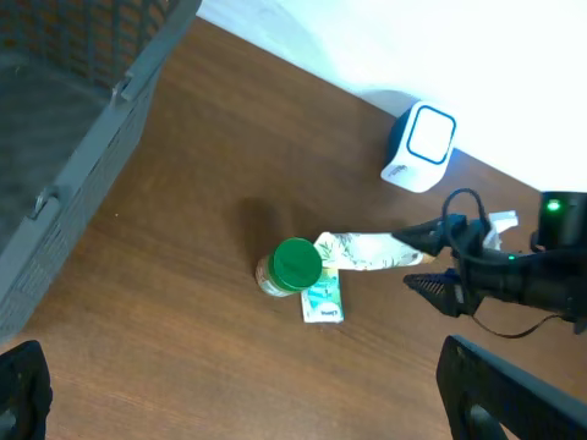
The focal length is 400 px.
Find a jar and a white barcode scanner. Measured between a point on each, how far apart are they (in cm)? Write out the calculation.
Jar: at (289, 268), depth ≈ 50.0 cm
White barcode scanner: at (424, 126), depth ≈ 64.1 cm
Offset across the image ≈ 31.8 cm
Depth offset = 64.1 - 50.0 = 14.1 cm
Straight-line distance = √(offset across the image² + depth offset²) = √(31.8² + 14.1²) = 34.8 cm
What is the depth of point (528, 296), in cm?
41.6
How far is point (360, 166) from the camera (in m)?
0.68
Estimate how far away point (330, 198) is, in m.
0.64
